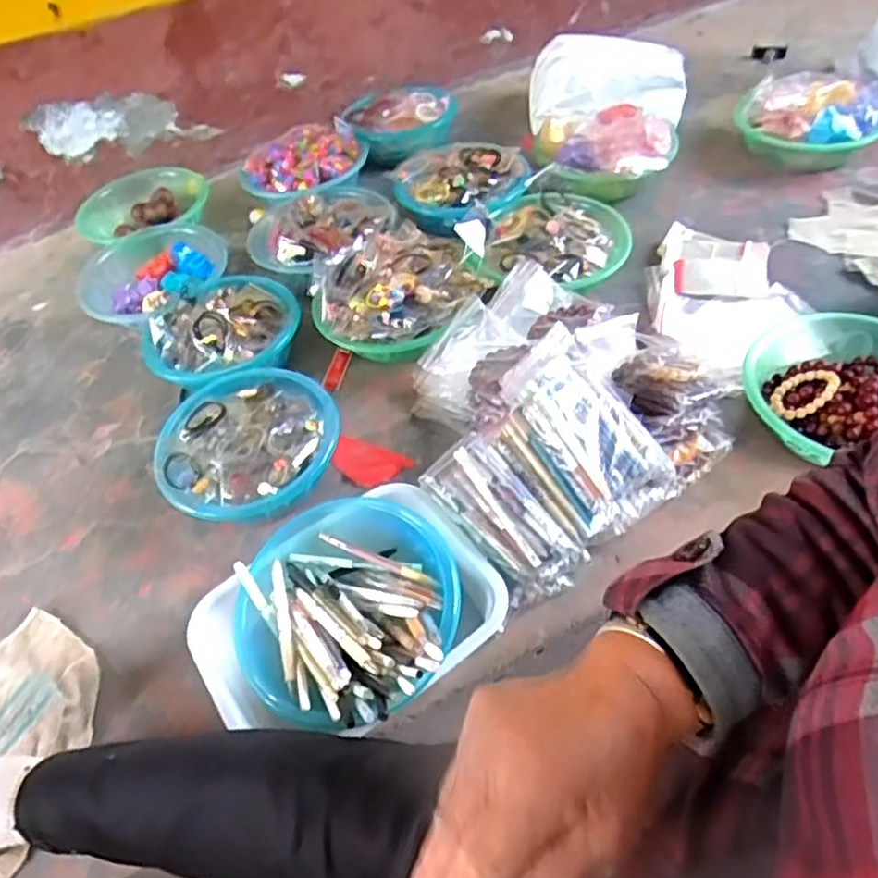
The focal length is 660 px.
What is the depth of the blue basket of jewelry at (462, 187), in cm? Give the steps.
Edges: (405, 211), (517, 148)
Real size ≈ 21.7 cm
Apparent size = √((517 − 405)² + (211 − 148)²) = 129 px
Depth = focal length × real size ÷ apparent size = 660 × 21.7 ÷ 129 = 111.0 cm
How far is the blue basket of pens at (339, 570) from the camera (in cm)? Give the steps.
Edges: (349, 497), (349, 727)
Real size ≈ 22.5 cm
Apparent size = 727 − 497 = 230 px
Depth = focal length × real size ÷ apparent size = 660 × 22.5 ÷ 230 = 64.6 cm
